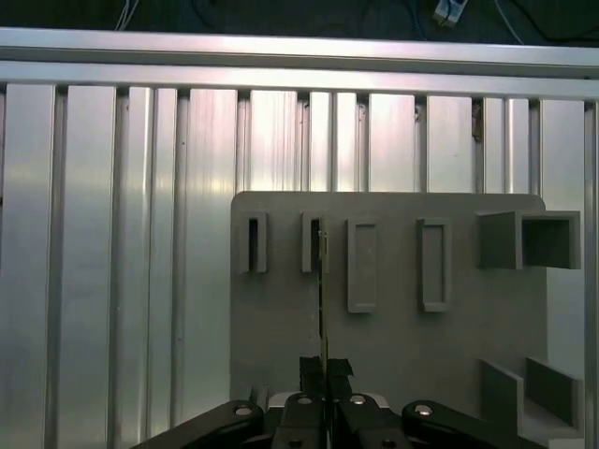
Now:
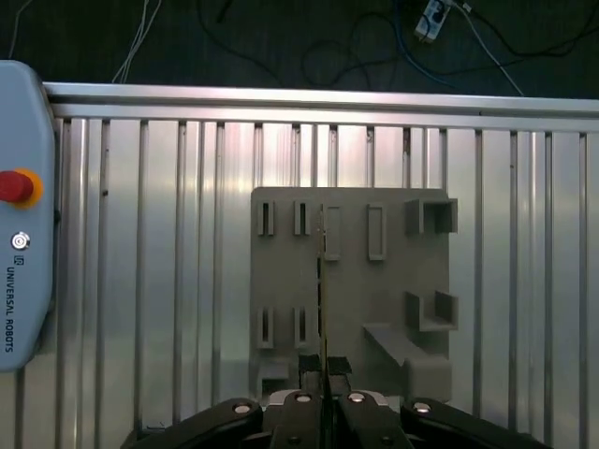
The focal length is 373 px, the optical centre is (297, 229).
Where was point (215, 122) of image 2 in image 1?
[175, 88]
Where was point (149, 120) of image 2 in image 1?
[69, 85]
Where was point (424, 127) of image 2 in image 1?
[505, 98]
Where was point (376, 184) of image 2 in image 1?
[431, 188]
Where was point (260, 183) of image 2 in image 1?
[247, 186]
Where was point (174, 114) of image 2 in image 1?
[110, 77]
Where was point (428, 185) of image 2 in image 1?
[511, 189]
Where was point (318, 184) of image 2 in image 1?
[339, 187]
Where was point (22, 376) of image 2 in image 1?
out of view
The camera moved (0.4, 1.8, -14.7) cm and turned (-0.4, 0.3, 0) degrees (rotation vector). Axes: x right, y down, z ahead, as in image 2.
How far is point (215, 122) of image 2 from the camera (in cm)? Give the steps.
In image 1: (175, 88)
Lens distortion: small
Corrected for the turn = (175, 88) rotated by (0.4, -0.3, 0) degrees = (173, 85)
Shift in x = 173 - 215 = -42 px
Pixels from centre = 173 - 297 = -124 px
Depth = (focal length * move right - pixels from centre * move ahead) / shift = (373 * 0.4 - (-124) * (-14.7)) / (-42) = (149.2 - 1822.8) / (-42) = -1673.6 / (-42) = 39.8 cm
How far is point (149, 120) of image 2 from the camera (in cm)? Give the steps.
In image 1: (69, 85)
Lens distortion: small
Corrected for the turn = (69, 85) rotated by (0.4, -0.3, 0) degrees = (66, 82)
Shift in x = 66 - 149 = -83 px
Pixels from centre = 66 - 297 = -231 px
Depth = (focal length * move right - pixels from centre * move ahead) / shift = (373 * 0.4 - (-231) * (-14.7)) / (-83) = (149.2 - 3395.7) / (-83) = -3246.5 / (-83) = 39.1 cm
